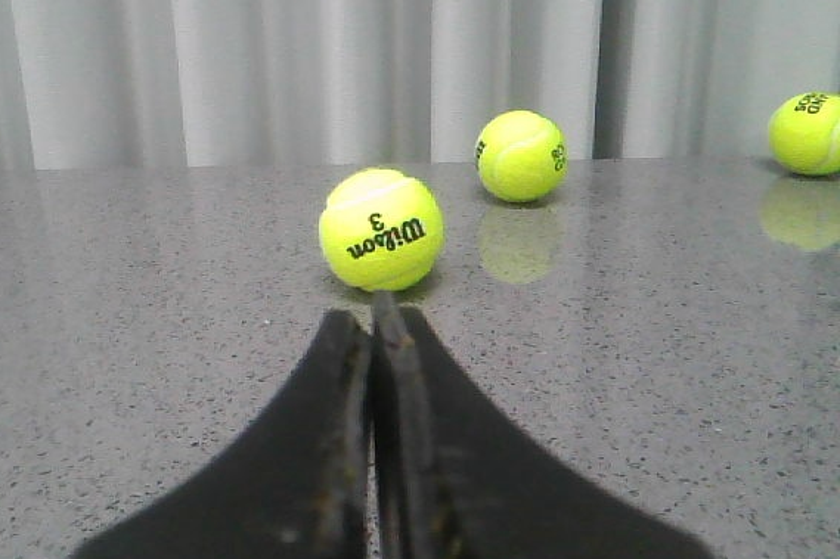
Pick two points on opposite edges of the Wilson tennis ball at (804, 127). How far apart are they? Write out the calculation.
Real size ≈ 6.4 cm
Edge pixels: (804, 93), (804, 174)
Size in the image = 174 − 93 = 81 px
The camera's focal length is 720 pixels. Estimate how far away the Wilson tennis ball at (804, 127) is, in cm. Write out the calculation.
Distance from the camera = focal length × real size ÷ size in the image = 720 × 6.4 ÷ 81 = 56.9 cm
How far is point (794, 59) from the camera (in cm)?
64.3
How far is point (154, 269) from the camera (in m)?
0.447
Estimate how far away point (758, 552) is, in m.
0.221
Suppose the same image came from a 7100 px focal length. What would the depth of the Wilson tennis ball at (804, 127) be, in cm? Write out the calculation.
Distance from the camera = focal length × real size ÷ size in the image = 7100 × 6.4 ÷ 81 = 561.0 cm
